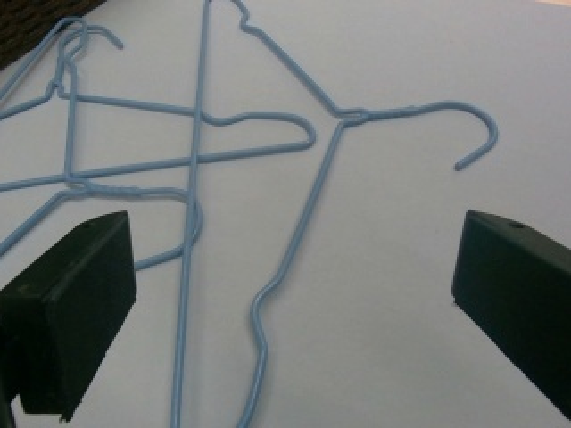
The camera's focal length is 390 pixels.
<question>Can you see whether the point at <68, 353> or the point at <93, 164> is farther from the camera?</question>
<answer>point at <93, 164></answer>
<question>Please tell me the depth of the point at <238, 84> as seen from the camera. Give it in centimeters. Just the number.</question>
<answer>30.2</answer>
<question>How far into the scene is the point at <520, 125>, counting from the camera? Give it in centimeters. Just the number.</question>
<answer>26.7</answer>
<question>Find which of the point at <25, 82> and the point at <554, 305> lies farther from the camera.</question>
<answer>point at <25, 82></answer>
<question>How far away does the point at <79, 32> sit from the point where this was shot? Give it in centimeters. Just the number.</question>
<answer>35.5</answer>
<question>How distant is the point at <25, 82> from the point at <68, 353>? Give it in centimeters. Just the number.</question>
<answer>34.1</answer>
